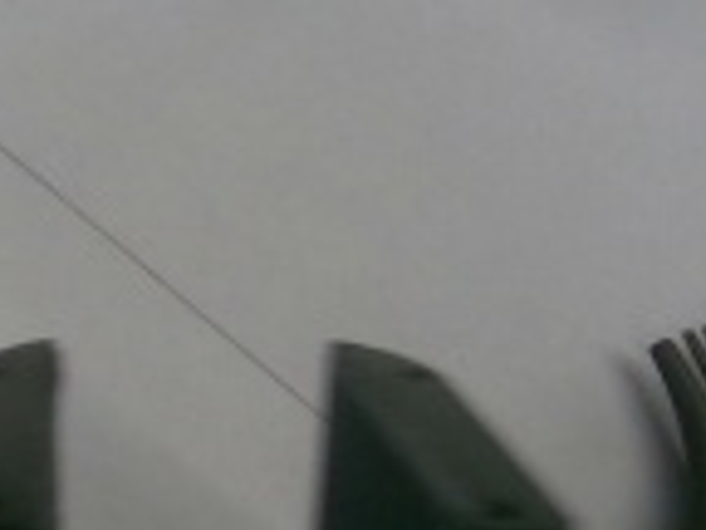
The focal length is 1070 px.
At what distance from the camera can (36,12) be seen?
0.172m

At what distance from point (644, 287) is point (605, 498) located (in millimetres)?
32

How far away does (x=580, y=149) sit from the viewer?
17.5 centimetres

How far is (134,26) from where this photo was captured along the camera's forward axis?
0.173 metres

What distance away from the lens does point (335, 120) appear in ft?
0.563

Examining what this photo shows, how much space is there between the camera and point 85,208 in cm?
16.2

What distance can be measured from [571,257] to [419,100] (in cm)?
3.3

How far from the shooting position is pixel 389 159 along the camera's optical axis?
17.1 cm

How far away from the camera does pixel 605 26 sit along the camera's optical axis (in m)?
0.182

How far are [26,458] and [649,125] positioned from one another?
12.4 cm

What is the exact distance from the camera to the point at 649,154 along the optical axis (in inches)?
6.92

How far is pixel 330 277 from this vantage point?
16.3 centimetres

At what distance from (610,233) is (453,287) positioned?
0.024 meters

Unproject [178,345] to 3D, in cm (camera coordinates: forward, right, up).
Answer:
(15.7, -2.6, -1.2)

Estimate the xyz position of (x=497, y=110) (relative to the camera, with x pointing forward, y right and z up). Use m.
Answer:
(0.175, 0.020, 0.023)

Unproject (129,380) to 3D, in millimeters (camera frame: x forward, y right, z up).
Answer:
(155, -33, -17)
